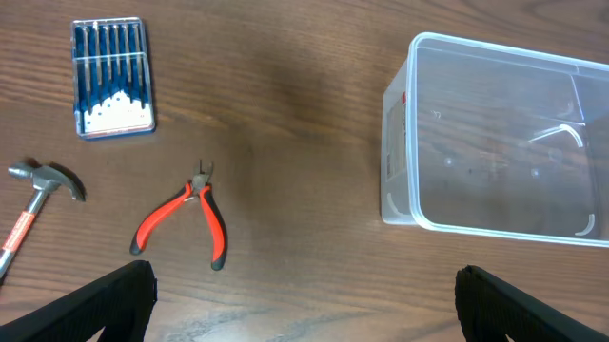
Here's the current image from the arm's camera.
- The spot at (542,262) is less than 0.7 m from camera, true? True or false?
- true
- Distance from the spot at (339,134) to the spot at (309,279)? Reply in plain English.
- Measured point to point, the spot at (309,279) and the spot at (339,134) are 0.162 m apart.
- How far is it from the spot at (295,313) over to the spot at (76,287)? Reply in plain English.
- The Euclidean distance from the spot at (295,313) to the spot at (76,287) measures 0.203 m.
